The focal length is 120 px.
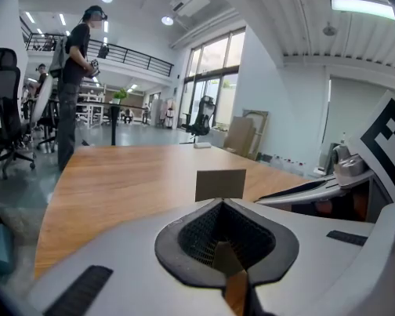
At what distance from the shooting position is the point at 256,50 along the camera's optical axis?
6.876 ft

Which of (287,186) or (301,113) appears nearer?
(287,186)

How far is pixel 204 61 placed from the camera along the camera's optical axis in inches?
148.64

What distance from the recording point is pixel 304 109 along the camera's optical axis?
1.671 meters

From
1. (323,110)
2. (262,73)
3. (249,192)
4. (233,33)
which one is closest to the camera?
(249,192)

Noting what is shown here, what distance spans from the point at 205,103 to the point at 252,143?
138.7 centimetres

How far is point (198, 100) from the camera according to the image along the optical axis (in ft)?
13.963

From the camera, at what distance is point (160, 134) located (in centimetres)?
372.0

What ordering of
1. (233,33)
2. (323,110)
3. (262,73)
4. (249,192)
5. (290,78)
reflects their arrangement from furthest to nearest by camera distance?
1. (233,33)
2. (262,73)
3. (290,78)
4. (323,110)
5. (249,192)

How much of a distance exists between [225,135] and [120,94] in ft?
7.805

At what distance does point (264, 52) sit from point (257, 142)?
2395 millimetres

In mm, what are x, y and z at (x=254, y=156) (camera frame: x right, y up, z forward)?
(1275, 12, 2439)

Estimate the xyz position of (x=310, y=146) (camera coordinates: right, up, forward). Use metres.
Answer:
(2.222, 0.151, 1.721)

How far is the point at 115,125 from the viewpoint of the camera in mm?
1235

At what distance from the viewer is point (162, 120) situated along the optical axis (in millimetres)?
4899

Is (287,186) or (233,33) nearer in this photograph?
(287,186)

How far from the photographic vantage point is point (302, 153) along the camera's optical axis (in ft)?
6.041

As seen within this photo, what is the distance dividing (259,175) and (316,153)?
89.17 inches

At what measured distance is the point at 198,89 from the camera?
13.696ft

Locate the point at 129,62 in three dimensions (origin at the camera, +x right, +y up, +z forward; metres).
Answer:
(-3.106, 3.878, 3.907)

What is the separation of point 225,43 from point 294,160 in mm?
4475

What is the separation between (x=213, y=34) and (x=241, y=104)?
132.37 inches

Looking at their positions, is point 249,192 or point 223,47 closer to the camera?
point 249,192
